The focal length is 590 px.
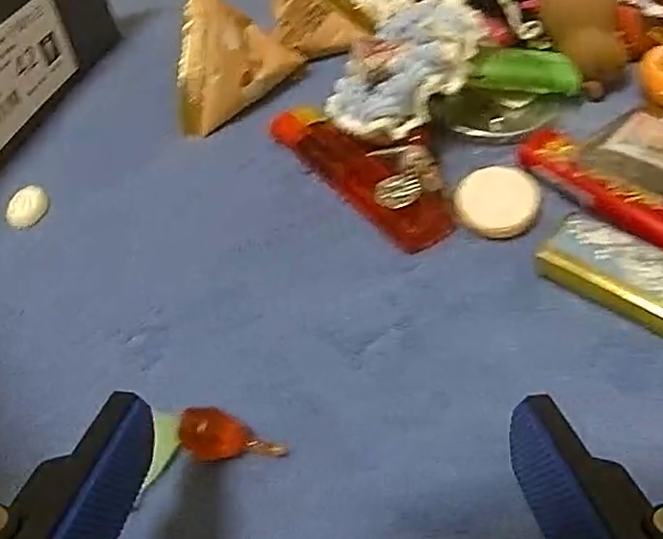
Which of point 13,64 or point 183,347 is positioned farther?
point 13,64

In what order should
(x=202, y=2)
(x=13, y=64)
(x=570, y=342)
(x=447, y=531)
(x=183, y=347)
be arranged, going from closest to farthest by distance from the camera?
1. (x=447, y=531)
2. (x=570, y=342)
3. (x=183, y=347)
4. (x=202, y=2)
5. (x=13, y=64)

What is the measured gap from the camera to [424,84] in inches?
6.90

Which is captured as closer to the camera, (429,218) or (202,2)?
(429,218)

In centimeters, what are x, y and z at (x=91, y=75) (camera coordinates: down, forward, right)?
(-10.7, 29.8, -13.4)

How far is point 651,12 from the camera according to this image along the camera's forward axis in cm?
22.0

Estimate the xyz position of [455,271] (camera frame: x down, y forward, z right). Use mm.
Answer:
(1, 162, 34)

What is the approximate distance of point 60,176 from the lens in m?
0.233

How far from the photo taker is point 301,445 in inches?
5.33

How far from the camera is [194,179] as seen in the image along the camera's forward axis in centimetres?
21.2

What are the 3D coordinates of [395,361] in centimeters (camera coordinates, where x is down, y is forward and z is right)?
(2.3, 14.6, 1.6)

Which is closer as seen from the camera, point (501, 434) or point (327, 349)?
point (501, 434)

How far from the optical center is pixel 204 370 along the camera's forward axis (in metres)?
0.155

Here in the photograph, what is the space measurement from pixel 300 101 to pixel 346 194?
0.068 metres

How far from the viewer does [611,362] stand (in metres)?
0.131

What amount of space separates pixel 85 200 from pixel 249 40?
0.306 feet

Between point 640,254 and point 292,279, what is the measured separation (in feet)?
0.319

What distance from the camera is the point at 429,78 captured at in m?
0.174

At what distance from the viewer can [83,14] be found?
0.952 ft

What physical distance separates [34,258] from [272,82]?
0.120 metres

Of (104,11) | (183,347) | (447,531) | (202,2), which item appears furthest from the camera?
(104,11)

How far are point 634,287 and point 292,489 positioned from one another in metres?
0.095

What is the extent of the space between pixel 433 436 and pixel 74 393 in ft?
0.330
